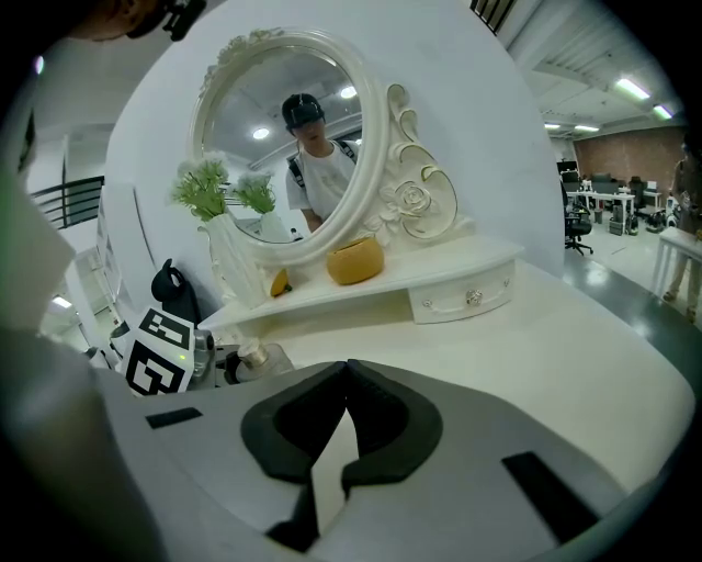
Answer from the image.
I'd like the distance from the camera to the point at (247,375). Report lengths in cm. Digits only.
15.1

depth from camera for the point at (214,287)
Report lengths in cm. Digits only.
57.5

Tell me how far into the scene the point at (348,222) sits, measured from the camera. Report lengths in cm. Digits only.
30.9

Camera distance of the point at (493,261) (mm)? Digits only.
180

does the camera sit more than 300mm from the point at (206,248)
Yes

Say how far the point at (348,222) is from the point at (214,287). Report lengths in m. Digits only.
0.637

